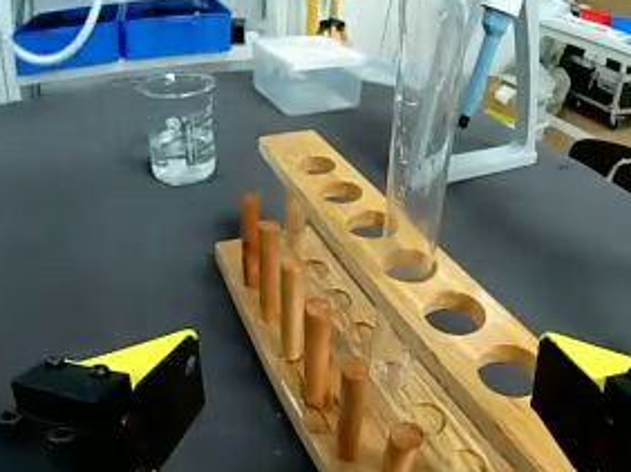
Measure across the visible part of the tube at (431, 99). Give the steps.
Physical span ≈ 2.1 cm
Endpoints: (395, 97), (460, 101)
Apparent span = √((460 - 395)² + (101 - 97)²) = 65 px
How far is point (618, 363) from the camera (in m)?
0.083
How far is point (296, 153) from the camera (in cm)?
25.7
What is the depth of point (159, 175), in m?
0.379
